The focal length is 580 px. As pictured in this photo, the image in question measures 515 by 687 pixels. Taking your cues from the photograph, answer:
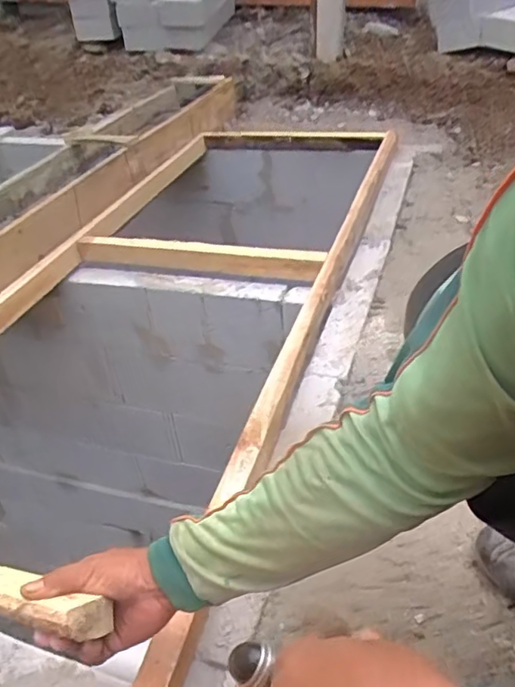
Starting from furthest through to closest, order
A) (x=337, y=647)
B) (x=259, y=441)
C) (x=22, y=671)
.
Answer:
(x=259, y=441) > (x=22, y=671) > (x=337, y=647)

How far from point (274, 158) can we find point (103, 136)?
1.830 ft

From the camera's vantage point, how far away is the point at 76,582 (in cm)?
49.4

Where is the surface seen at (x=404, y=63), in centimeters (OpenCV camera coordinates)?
(59.5, -113.3, 251.6)

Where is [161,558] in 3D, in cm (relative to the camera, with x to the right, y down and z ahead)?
(-8.7, 19.5, 50.3)

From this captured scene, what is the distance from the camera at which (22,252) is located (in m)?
1.32

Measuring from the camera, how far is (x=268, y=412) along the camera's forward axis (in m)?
0.87

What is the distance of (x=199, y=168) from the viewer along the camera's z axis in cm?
209.3

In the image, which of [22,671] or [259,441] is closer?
[22,671]

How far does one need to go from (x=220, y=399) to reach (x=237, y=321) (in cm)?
23.7

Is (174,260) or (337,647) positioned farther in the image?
(174,260)

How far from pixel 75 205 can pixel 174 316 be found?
432mm

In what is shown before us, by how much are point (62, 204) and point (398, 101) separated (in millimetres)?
1513

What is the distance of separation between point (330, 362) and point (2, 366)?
1.00 meters

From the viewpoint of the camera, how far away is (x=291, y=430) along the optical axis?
3.046 ft

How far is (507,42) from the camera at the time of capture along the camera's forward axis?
2.39 m

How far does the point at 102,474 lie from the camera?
1.81 metres

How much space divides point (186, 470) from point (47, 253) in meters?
0.69

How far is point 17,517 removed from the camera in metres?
2.10

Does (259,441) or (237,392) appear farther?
(237,392)

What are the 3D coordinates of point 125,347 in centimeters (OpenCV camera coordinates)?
(-32.3, 1.3, 140.9)

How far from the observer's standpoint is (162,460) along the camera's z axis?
165.1 centimetres

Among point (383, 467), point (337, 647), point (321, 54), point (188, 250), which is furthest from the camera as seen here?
point (321, 54)
